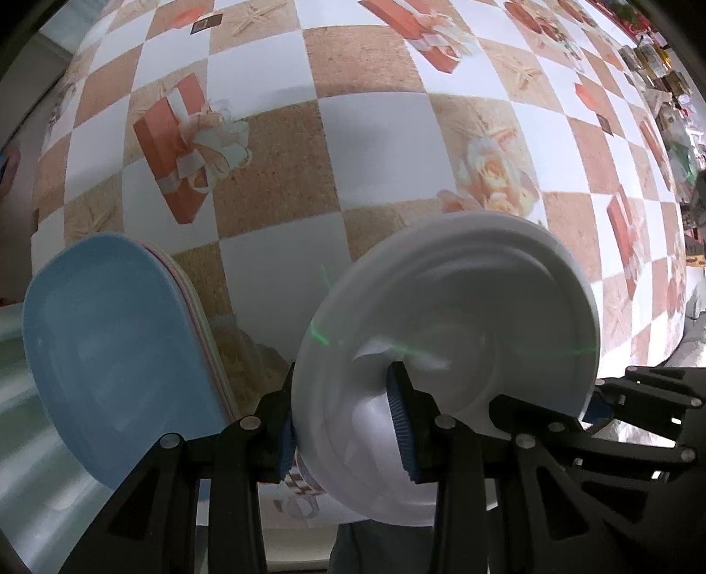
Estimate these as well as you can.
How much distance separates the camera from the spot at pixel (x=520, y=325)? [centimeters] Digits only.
11.7
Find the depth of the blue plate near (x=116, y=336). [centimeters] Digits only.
10.8
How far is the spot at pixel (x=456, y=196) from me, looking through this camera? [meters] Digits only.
0.118
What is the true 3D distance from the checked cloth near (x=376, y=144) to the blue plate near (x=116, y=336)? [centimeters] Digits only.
16.8
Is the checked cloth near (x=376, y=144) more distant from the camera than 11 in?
no
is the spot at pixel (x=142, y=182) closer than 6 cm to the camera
no
